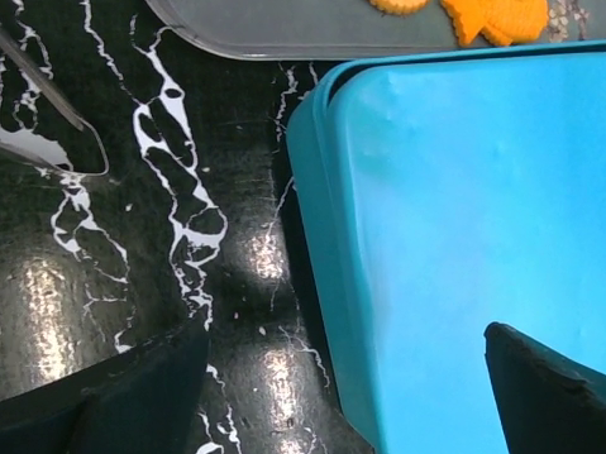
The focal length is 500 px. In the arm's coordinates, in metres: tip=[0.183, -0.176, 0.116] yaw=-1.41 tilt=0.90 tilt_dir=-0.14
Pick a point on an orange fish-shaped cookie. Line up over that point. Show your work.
Orange fish-shaped cookie: at (504, 9)
Spot straight below the gripper: (276, 303)
Offset right in the image ~ 0.116 m
Offset up in the image ~ 0.160 m
Image right, in the arm's axes = (cos(yaw), sin(yaw)) = (cos(-1.41), sin(-1.41)) = (0.160, -0.987)
Image up, in the arm's axes = (-sin(yaw), cos(yaw)) = (0.987, 0.160)
Move = offset right * image right + offset up * image up = 0.116 * (0.160, -0.987) + 0.160 * (0.987, 0.160) = (0.176, -0.089) m
Target = tip + move = (0.183, -0.176) + (0.176, -0.089) = (0.359, -0.265) m
Length of the move = sqrt(0.176**2 + (-0.089)**2) = 0.197 m
Lined up before the move (within 0.02 m)? 0.197 >= 0.02, so no
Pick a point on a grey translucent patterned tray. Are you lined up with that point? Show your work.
Grey translucent patterned tray: at (241, 9)
Spot straight below the gripper: (276, 303)
Offset right in the image ~ -0.021 m
Offset up in the image ~ 0.141 m
Image right, in the arm's axes = (cos(yaw), sin(yaw)) = (cos(-1.41), sin(-1.41)) = (0.160, -0.987)
Image up, in the arm's axes = (-sin(yaw), cos(yaw)) = (0.987, 0.160)
Move = offset right * image right + offset up * image up = -0.021 * (0.160, -0.987) + 0.141 * (0.987, 0.160) = (0.136, 0.043) m
Target = tip + move = (0.183, -0.176) + (0.136, 0.043) = (0.319, -0.133) m
Length of the move = sqrt(0.136**2 + 0.043**2) = 0.143 m
Lined up (within 0.02 m)? 0.143 >= 0.02, so no
